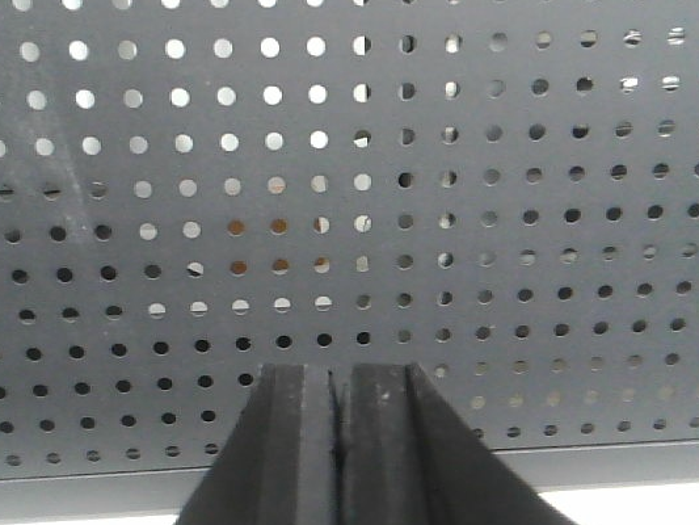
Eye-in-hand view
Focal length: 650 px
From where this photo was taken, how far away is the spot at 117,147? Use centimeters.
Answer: approx. 22.4 cm
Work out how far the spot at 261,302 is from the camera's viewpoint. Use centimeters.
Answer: approx. 24.7 cm
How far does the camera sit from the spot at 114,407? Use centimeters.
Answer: approx. 25.9 cm
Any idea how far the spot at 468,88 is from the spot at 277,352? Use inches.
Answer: approx. 4.8 in
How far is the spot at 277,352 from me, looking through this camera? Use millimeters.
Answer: approx. 256 mm
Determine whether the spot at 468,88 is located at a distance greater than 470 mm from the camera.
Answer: nope
